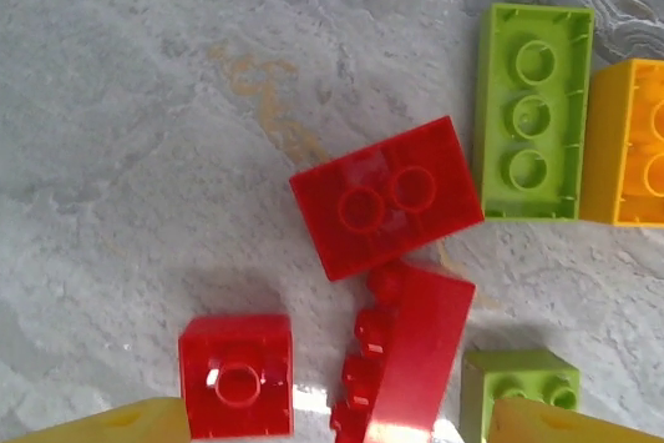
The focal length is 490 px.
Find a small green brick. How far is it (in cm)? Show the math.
Pixel: (533, 70)
Endpoints: (525, 220), (538, 5)
Apparent size = √((538 - 525)² + (220 - 5)²) = 215 px
Physical size ≈ 6.3 cm
Depth = focal length × physical size / apparent size = 490 × 6.3 / 215 = 14.4 cm
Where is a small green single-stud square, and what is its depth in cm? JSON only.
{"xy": [540, 376], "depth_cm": 15.1}
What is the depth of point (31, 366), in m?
0.156
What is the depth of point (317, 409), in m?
0.166
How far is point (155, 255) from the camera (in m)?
0.155
